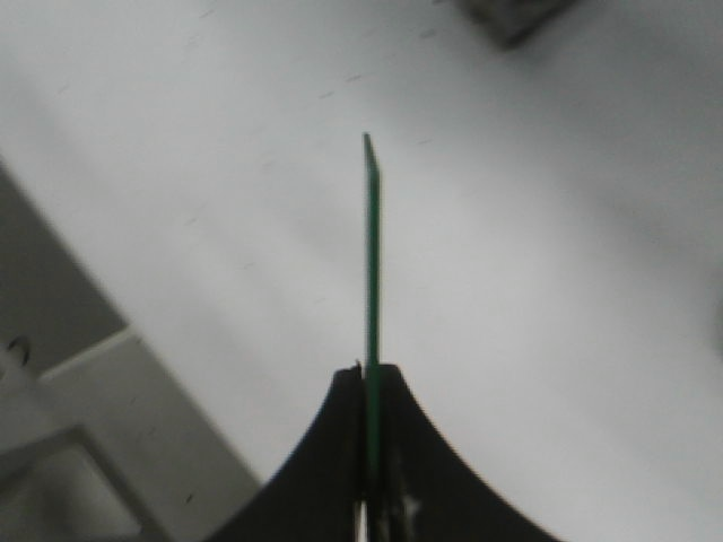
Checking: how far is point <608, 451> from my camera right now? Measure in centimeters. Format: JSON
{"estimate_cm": 21.9}

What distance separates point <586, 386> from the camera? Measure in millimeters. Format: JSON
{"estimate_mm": 223}

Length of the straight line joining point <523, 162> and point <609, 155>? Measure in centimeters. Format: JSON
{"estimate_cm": 3.3}

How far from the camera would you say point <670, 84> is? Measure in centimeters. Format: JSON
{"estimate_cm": 21.9}

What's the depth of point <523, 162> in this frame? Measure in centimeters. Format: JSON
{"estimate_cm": 23.5}

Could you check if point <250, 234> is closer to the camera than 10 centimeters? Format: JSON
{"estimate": false}

